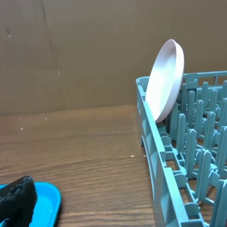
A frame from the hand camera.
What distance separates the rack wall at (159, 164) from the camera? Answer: roughly 0.234 m
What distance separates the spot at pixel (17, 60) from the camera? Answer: roughly 0.585 m
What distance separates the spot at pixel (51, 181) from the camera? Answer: roughly 0.371 m
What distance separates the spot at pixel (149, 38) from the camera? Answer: roughly 0.553 m
